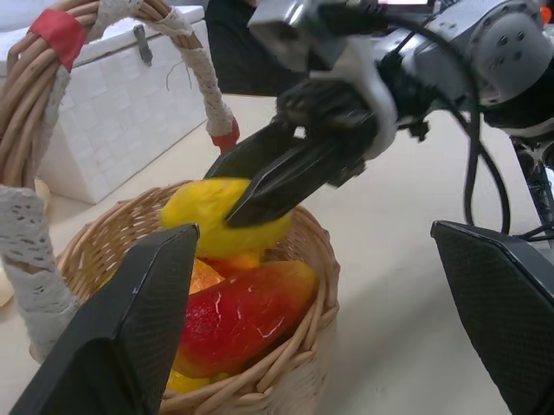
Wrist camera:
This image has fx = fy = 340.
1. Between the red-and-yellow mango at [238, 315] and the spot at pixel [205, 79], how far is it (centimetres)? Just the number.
14.4
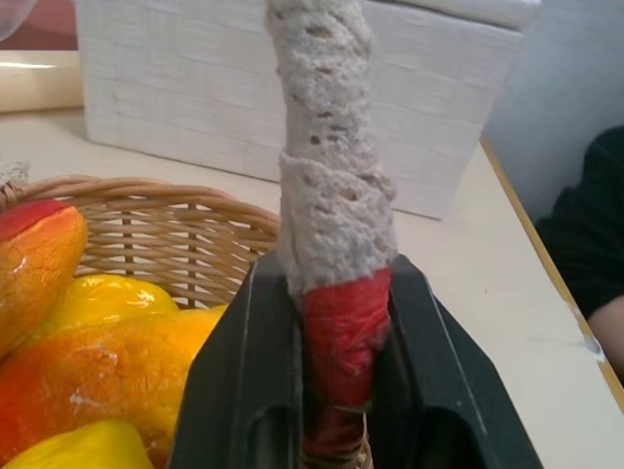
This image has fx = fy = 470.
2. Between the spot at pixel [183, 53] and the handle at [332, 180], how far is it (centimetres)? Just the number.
32.3
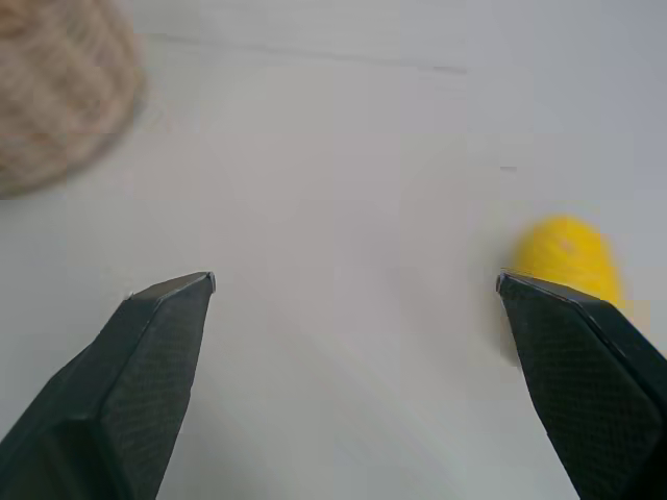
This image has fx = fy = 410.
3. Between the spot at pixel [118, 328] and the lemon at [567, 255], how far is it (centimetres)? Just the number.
20.7
